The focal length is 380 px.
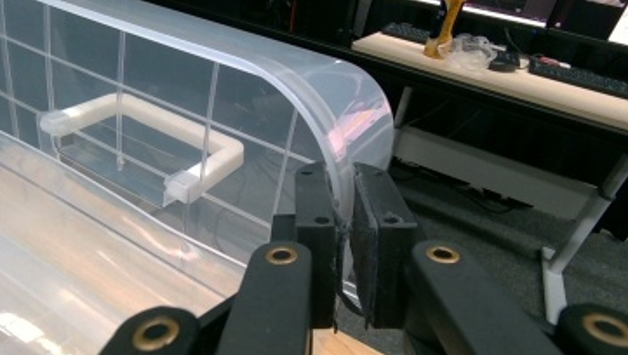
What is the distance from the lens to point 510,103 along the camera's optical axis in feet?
2.73

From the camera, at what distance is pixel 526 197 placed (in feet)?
4.71

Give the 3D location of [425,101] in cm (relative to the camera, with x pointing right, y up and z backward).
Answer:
(47.4, 32.3, -161.2)

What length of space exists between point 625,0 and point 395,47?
2.208 feet

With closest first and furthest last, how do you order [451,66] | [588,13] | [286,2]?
[451,66] < [588,13] < [286,2]

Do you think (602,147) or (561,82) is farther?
(561,82)

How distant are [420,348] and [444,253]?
1.9 centimetres

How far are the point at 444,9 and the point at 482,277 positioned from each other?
1.10 meters

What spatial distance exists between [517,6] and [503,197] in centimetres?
94.7

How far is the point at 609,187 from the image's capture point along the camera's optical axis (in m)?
1.26

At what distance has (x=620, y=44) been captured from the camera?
3.722 ft

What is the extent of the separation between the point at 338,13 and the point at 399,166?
80.4cm

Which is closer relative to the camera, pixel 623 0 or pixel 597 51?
pixel 623 0

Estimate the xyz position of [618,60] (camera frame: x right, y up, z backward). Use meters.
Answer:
(0.980, 0.379, -1.217)

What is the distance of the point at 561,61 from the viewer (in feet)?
4.15

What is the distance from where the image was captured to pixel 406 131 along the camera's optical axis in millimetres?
1526

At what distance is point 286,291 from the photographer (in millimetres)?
62

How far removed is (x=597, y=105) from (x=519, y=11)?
443 millimetres

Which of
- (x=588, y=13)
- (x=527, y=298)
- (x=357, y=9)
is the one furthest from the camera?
(x=357, y=9)

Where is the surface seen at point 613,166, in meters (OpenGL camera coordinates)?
(1.052, 0.040, -1.340)

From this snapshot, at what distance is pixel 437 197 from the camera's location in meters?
1.82

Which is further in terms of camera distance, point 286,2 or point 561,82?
point 286,2

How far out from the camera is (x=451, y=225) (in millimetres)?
1661
